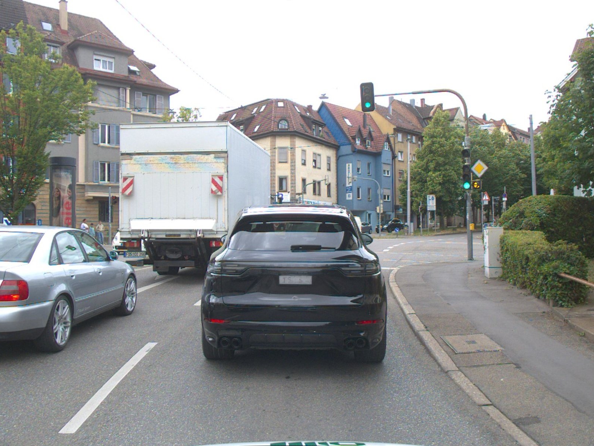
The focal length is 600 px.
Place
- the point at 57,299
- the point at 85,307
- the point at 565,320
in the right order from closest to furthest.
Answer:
the point at 57,299 → the point at 85,307 → the point at 565,320

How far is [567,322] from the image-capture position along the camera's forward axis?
25.6 feet

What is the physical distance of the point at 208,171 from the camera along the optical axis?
1333cm

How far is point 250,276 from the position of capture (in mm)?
5955

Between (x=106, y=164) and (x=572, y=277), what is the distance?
49.7 meters

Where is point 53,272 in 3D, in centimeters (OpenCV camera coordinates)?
(-275, 54, 671)

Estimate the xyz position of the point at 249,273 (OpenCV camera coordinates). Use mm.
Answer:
(-460, 461, 5765)

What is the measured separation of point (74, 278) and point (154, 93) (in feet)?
173

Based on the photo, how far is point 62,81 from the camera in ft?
94.3

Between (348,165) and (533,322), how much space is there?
233 ft

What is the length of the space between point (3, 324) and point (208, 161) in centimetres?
780

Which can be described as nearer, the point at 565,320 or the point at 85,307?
the point at 85,307

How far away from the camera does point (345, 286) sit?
5.82 meters

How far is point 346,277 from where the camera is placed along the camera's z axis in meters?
5.76

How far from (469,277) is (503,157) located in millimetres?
61227

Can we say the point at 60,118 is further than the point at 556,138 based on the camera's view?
Yes

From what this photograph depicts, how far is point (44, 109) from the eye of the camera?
29436 mm

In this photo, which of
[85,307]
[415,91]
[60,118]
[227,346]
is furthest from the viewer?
[60,118]

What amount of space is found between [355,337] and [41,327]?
10.9 feet

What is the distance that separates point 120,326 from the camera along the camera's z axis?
27.7 ft

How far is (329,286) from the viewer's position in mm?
5697

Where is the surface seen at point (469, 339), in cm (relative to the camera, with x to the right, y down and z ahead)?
(206, 132, 718)

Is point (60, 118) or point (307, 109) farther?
point (307, 109)
